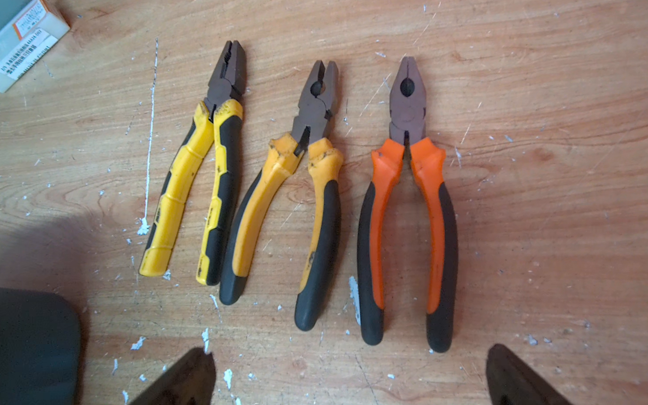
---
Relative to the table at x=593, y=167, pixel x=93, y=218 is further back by 10.1 cm.
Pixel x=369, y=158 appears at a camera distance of 19.6 cm.
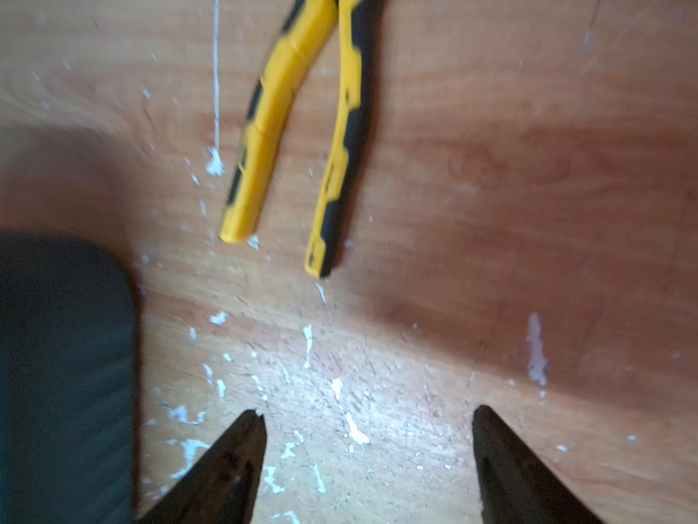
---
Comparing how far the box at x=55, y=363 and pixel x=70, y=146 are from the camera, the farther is pixel x=70, y=146.
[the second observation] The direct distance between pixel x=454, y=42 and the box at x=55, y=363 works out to 21.3 cm.
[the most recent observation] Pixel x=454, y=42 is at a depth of 12.0 cm.
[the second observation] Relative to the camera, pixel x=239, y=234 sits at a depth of 14.5 cm.
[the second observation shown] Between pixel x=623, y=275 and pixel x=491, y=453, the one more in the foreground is pixel x=491, y=453.
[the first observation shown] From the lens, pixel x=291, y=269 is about 19.2 cm away.
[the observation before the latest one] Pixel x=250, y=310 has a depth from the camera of 19.3 cm.
